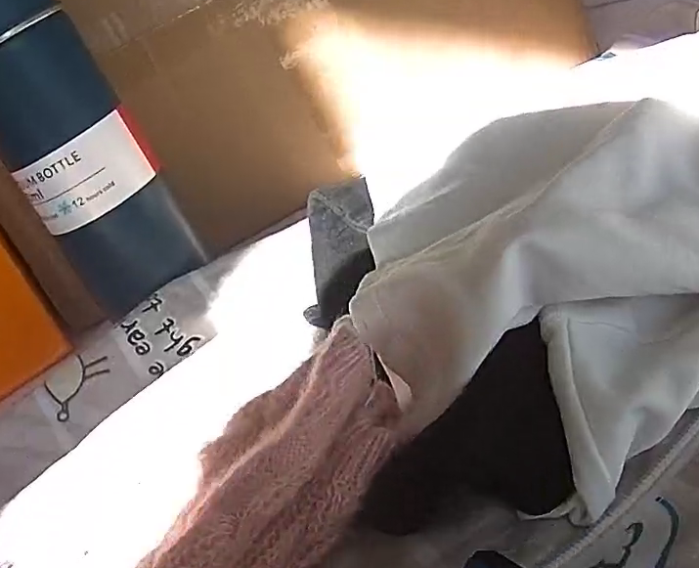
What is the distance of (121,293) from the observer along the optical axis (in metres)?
0.35

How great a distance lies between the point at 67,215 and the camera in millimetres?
322

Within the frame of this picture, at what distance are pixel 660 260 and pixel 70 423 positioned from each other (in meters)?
0.25

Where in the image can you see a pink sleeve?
[240,515]

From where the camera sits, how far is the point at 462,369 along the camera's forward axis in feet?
0.58

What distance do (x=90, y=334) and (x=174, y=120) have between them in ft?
0.43

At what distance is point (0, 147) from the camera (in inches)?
12.17

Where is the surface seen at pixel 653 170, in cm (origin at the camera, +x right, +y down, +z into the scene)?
(9.2, -3.6, 20.6)

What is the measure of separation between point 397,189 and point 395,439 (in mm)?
151

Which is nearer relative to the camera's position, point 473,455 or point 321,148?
point 473,455

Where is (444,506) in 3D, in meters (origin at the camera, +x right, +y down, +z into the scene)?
(0.025, 0.056, 0.180)

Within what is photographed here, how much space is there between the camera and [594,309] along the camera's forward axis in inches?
7.12

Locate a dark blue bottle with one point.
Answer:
(55, 124)

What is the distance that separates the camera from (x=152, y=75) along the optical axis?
378 millimetres

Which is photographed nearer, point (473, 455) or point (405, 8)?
point (473, 455)

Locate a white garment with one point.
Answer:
(643, 242)

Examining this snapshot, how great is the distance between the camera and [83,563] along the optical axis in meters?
0.19

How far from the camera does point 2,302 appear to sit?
376 mm

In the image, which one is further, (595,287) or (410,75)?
(410,75)
